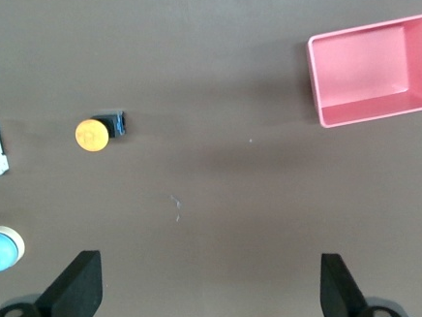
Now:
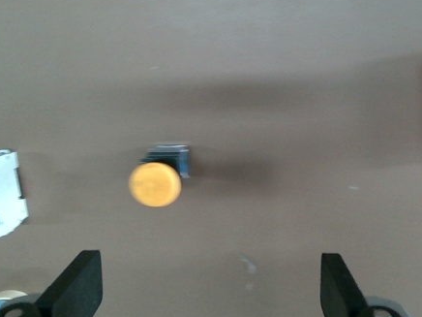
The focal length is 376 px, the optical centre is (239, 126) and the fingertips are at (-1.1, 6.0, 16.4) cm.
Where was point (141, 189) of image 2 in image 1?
[82, 138]
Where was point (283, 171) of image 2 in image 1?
[195, 128]
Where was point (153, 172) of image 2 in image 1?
[90, 126]
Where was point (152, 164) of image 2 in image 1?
[90, 120]
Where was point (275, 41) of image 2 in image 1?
[182, 31]
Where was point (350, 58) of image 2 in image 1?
[239, 43]
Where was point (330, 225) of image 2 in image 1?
[233, 169]
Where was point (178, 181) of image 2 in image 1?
[108, 132]
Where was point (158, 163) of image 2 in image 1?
[94, 120]
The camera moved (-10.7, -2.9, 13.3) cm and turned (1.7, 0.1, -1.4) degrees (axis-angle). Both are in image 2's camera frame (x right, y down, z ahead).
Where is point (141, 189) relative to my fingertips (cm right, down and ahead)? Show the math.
Match in image 1: (82, 138)
Lens distortion: small
Without the rotation = (82, 138) rotated by (-1.7, -0.1, 1.4) degrees = (81, 145)
Shift in x = 81 - 141 = -60 px
Pixels from centre = 81 - 239 = -158 px
Depth = (focal length · move right - pixels from centre · move ahead) / shift = (376 · (-10.7) - (-158) · 13.3) / (-60) = (-4023.2 - (-2101.4)) / (-60) = -1921.8 / (-60) = 32.0 cm
Right of the camera = (x - centre x) · depth / focal length = (141 - 239) · 32.0 / 376 = -8.3 cm
Down from the camera = (y - centre y) · depth / focal length = (189 - 126) · 32.0 / 376 = 5.4 cm
From the fingertips = (right, down, depth) - fingertips = (-8.3, 5.4, 32.0) - (-1.1, 6.0, 16.4) = (-7.2, -0.6, 15.6) cm
Would closing now pinch that exact spot? no
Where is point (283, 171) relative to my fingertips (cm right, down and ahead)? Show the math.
Match in image 1: (195, 128)
Lens distortion: small
Without the rotation = (195, 128) rotated by (-1.7, -0.1, 1.4) degrees = (194, 138)
Shift in x = 194 - 283 = -89 px
Pixels from centre = 194 - 239 = -45 px
Depth = (focal length · move right - pixels from centre · move ahead) / shift = (376 · (-10.7) - (-45) · 13.3) / (-89) = (-4023.2 - (-598.5)) / (-89) = -3424.7 / (-89) = 38.5 cm
Right of the camera = (x - centre x) · depth / focal length = (283 - 239) · 38.5 / 376 = 4.5 cm
Down from the camera = (y - centre y) · depth / focal length = (171 - 126) · 38.5 / 376 = 4.6 cm
From the fingertips = (right, down, depth) - fingertips = (4.5, 4.6, 38.5) - (-1.1, 6.0, 16.4) = (5.6, -1.4, 22.1) cm
Would closing now pinch that exact spot? no
